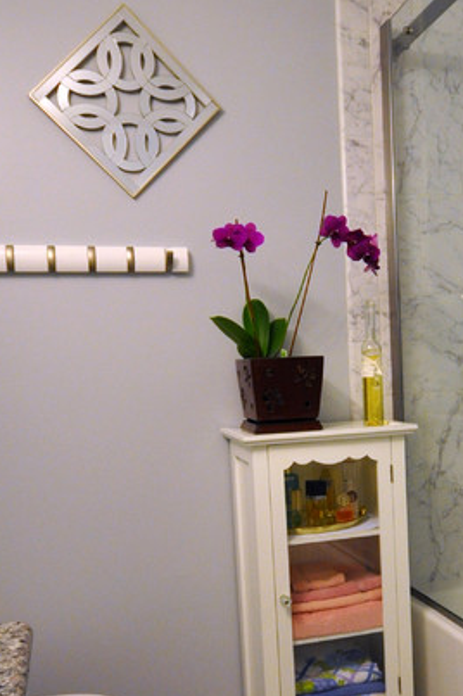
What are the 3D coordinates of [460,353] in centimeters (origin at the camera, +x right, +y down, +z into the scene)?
(63, 2, 196)

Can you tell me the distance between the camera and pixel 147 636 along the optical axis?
80.4 inches

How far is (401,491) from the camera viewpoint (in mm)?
1874

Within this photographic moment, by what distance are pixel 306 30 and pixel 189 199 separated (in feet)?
2.04

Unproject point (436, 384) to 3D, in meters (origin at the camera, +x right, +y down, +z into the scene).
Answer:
(0.60, 0.11, 2.08)

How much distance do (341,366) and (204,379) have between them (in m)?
0.42

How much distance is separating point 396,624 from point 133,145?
4.82ft

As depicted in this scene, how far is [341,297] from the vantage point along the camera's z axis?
222 centimetres

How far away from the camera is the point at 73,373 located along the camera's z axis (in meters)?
2.04

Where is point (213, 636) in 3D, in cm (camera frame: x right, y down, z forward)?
(-5, 85, 209)

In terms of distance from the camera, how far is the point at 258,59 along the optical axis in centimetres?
218

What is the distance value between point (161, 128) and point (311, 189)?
0.46m

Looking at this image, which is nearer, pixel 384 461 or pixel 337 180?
pixel 384 461

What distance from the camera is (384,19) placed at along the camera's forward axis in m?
2.27

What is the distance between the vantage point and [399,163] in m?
2.22

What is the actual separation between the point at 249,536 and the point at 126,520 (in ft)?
1.16

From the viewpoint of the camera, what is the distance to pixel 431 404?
2.10m

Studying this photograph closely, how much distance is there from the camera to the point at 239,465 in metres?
2.00

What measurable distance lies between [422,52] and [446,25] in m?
0.12
